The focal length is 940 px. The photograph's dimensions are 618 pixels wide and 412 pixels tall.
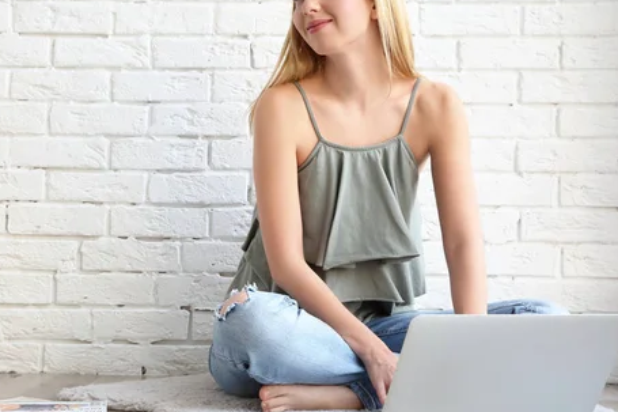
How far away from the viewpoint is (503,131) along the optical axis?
245 centimetres

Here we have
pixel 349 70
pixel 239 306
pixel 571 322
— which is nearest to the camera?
pixel 571 322

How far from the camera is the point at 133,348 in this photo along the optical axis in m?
2.44

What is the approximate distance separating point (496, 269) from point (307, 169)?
68cm

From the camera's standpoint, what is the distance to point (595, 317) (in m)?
1.43

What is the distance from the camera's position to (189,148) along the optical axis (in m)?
2.45

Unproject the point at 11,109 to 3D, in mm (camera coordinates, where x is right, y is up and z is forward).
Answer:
(-786, 255, 2445)

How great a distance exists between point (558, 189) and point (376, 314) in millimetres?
668

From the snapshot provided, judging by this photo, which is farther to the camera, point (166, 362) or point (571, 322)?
point (166, 362)

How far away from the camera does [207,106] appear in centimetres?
245

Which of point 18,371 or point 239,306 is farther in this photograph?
point 18,371

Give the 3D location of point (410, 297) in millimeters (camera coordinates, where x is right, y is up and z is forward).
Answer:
(228, -204, 2111)

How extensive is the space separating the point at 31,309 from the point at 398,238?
40.3 inches

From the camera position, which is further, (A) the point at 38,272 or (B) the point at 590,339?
(A) the point at 38,272

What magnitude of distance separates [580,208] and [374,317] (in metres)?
0.70

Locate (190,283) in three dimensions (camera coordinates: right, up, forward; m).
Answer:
(-0.31, -0.20, 2.44)

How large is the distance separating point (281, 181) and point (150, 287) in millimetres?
659

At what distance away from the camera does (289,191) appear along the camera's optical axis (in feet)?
6.41

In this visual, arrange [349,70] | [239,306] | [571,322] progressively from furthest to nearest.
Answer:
1. [349,70]
2. [239,306]
3. [571,322]

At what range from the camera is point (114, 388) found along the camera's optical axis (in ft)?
6.78

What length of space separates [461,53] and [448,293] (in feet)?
2.05

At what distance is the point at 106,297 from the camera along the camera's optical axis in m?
2.44

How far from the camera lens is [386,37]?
207cm
